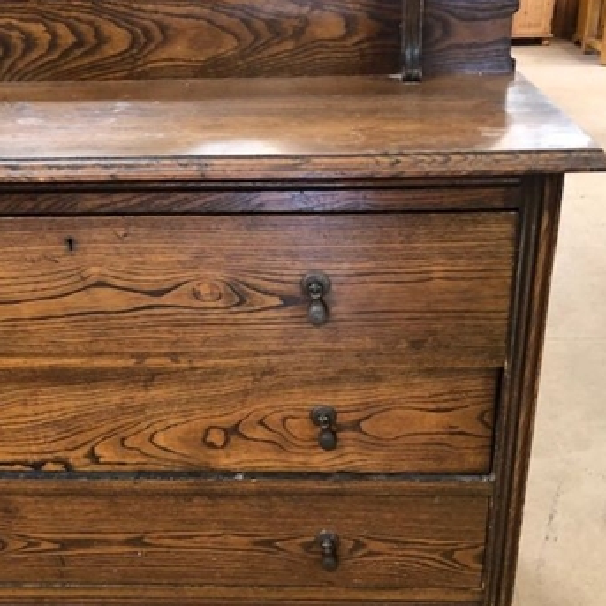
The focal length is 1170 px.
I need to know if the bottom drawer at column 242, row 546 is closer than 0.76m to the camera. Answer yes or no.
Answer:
No
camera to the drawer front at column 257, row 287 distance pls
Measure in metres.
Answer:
Roughly 1.62m
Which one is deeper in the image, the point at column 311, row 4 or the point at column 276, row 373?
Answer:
The point at column 311, row 4
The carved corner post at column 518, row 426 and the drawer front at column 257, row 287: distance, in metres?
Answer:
Roughly 0.44m
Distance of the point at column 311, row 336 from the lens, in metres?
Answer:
Roughly 1.65m
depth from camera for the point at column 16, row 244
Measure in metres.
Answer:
Roughly 1.62m
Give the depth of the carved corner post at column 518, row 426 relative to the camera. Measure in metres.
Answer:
Roughly 1.71m
